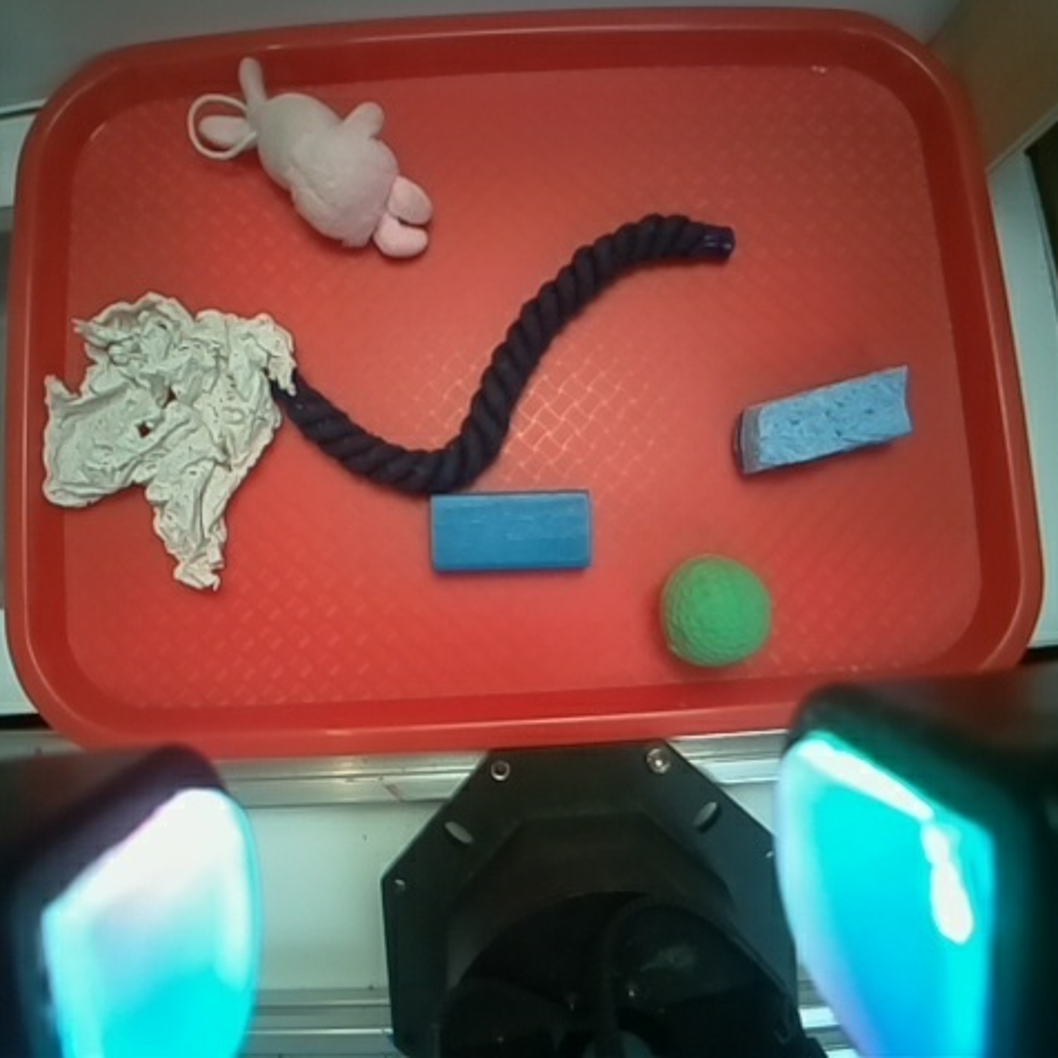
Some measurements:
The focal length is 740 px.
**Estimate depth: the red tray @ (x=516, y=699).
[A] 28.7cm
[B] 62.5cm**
A

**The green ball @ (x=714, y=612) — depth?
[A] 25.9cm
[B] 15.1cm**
A

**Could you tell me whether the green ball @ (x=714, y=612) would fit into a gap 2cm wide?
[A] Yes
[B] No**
B

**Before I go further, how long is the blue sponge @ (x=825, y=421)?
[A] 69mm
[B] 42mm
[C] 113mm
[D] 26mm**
A

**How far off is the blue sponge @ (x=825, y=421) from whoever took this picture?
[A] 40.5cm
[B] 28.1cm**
B

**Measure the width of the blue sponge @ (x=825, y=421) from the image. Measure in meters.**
0.025m

